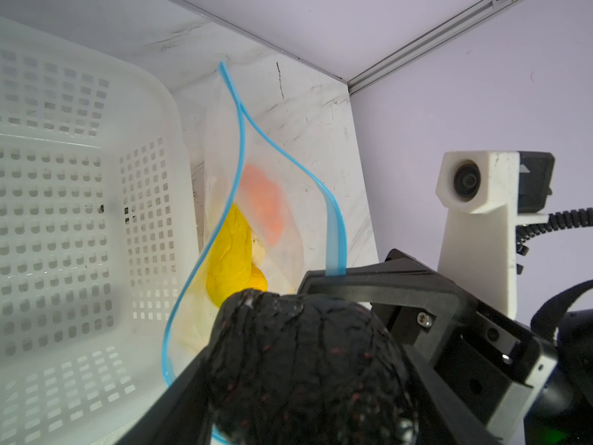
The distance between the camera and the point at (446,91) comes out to 59.1 centimeters.
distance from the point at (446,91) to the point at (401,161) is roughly 18.5 centimeters
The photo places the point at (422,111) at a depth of 63.3 centimeters.
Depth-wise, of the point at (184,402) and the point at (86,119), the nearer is the point at (184,402).
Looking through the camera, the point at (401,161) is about 68.4 centimeters away.
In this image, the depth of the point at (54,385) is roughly 21.8 centimeters.
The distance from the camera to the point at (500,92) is 52.5 centimeters.
